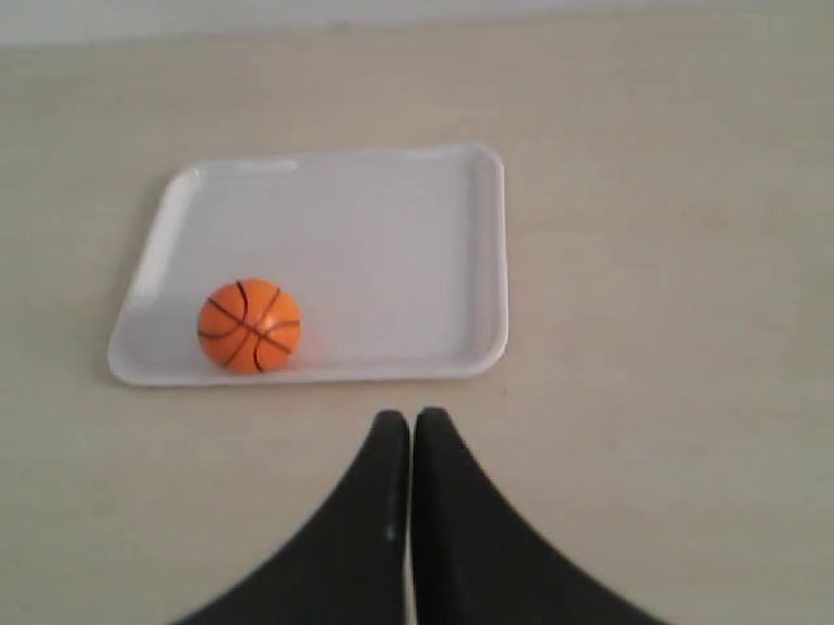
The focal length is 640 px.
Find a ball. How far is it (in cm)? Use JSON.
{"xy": [250, 326], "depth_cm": 36.2}
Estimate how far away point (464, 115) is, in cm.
52.5
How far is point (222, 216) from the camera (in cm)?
50.5
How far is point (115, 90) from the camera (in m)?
0.63
